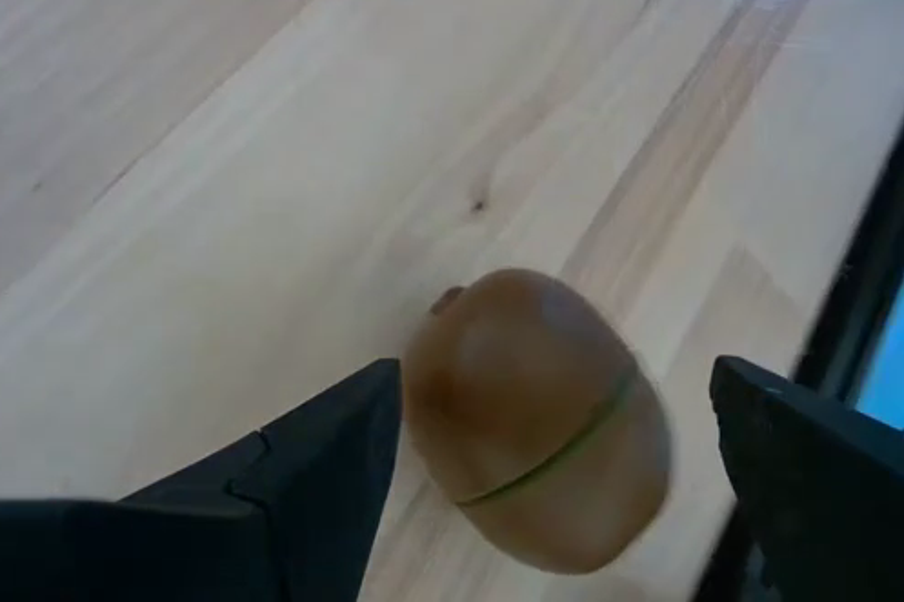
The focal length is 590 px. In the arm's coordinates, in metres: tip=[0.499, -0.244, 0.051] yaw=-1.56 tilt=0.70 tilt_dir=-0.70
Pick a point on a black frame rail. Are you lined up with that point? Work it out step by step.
Black frame rail: pixel (892, 259)
Where the gripper would land if lowered straight down: (533, 382)
Gap right in the image ≈ 0.181 m
Gap up in the image ≈ 0.044 m
Image right, in the arm's axes = (cos(yaw), sin(yaw)) = (cos(-1.56), sin(-1.56)) = (0.011, -1.000)
Image up, in the arm's axes = (-sin(yaw), cos(yaw)) = (1.000, 0.011)
Move = gap right × image right + gap up × image up = 0.181 × (0.011, -1.000) + 0.044 × (1.000, 0.011) = (0.046, -0.181) m
New position = tip + move = (0.499, -0.244) + (0.046, -0.181) = (0.545, -0.425) m
Length of the move = √(0.046² + (-0.181)²) = 0.187 m
Lined up (within 0.02 m)? 0.187 ≥ 0.02, so no
